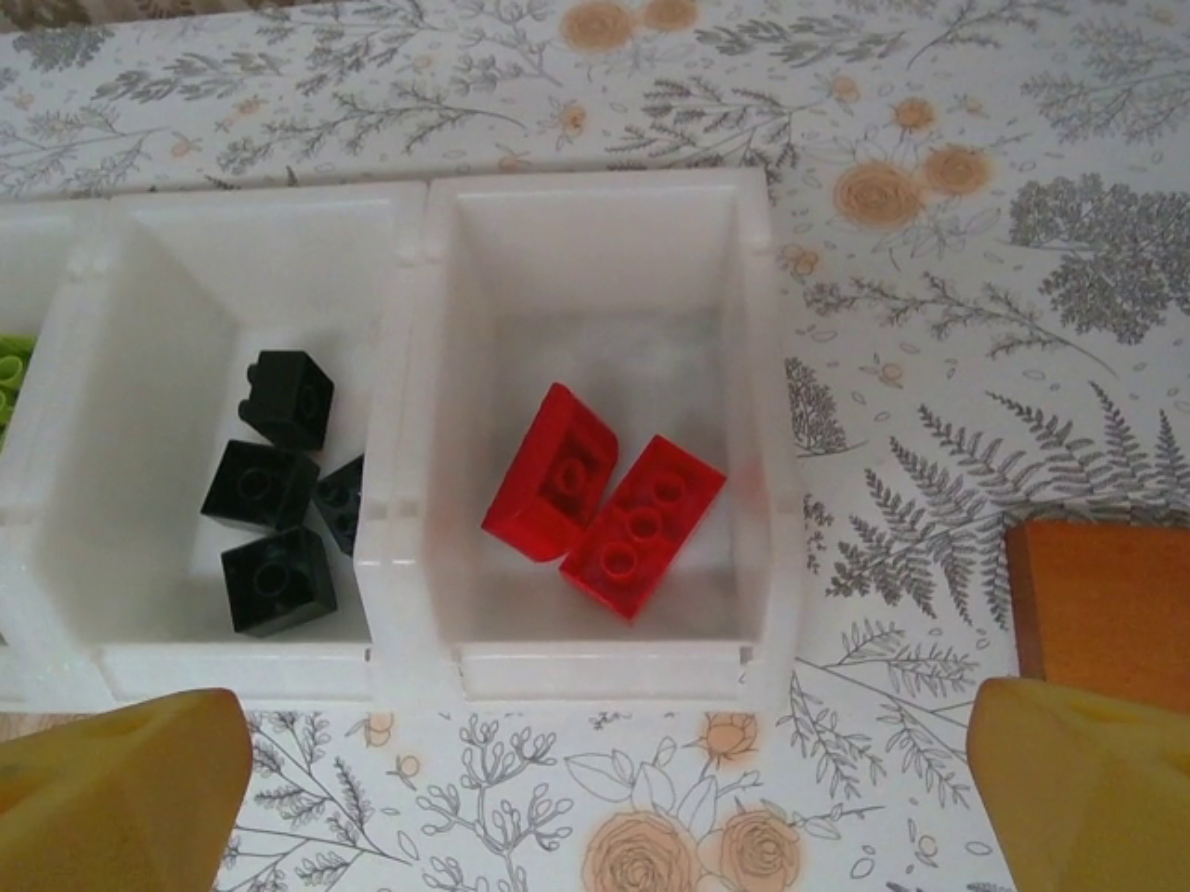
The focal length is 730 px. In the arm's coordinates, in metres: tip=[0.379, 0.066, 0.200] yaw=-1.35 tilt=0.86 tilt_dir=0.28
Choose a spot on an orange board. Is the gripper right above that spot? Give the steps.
Orange board: at (1107, 604)
Going straight down, the gripper lands at: (643, 752)
Offset right in the picture ≈ 0.164 m
Offset up in the picture ≈ 0.042 m
Picture right, in the arm's axes = (cos(yaw), sin(yaw)) = (cos(-1.35), sin(-1.35)) = (0.219, -0.976)
Picture up, in the arm's axes = (-sin(yaw), cos(yaw)) = (0.976, 0.219)
Move = offset right * picture right + offset up * picture up = 0.164 * (0.219, -0.976) + 0.042 * (0.976, 0.219) = (0.077, -0.151) m
Target = tip + move = (0.379, 0.066) + (0.077, -0.151) = (0.456, -0.085) m
Length of the move = sqrt(0.077^2 + (-0.151)^2) = 0.169 m
Lined up (within 0.02 m)? 0.169 >= 0.02, so no
